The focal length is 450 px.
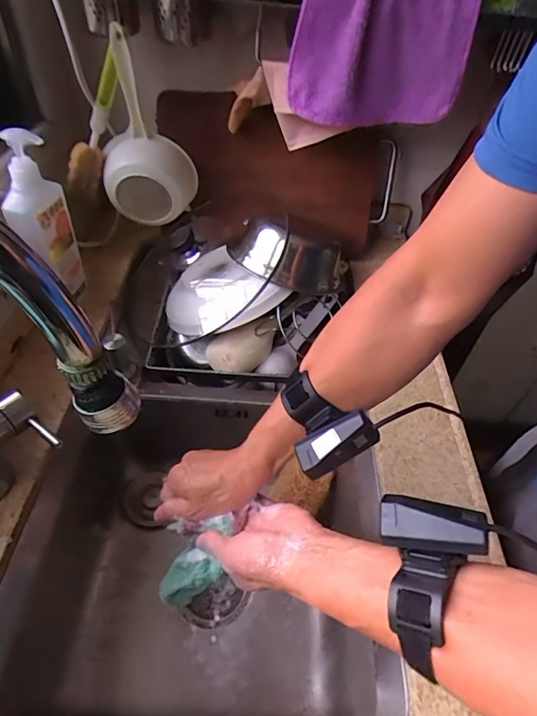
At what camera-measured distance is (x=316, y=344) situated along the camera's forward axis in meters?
0.405

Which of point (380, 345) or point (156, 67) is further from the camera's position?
point (156, 67)

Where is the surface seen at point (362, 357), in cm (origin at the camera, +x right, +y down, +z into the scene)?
(7.9, 0.0, 37.4)

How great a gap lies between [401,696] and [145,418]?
433mm

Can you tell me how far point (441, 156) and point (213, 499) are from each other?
675mm

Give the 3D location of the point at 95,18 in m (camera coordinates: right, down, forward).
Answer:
(-0.223, -0.436, 0.573)

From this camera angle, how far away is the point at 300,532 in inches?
14.89

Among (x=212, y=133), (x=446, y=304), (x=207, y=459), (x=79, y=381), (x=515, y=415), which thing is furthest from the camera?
(x=515, y=415)

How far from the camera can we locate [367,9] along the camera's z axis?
0.516 metres

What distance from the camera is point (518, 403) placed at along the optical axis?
123.5 cm

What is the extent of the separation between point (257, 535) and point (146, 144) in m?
0.540

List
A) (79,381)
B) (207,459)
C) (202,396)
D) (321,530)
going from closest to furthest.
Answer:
(79,381) → (321,530) → (207,459) → (202,396)

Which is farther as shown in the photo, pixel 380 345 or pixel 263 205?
pixel 263 205

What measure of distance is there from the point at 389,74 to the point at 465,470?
1.627 ft

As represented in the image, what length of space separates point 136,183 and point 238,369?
1.011 ft

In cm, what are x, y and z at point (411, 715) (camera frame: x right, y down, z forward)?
(11.8, 29.5, 36.8)

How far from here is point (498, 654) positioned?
0.251 metres

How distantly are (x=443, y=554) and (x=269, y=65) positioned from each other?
23.21 inches

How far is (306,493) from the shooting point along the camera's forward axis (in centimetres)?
62.6

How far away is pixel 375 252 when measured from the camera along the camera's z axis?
0.833 metres

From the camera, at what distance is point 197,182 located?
69.4 centimetres

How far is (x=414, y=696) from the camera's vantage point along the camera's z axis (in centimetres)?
37.7
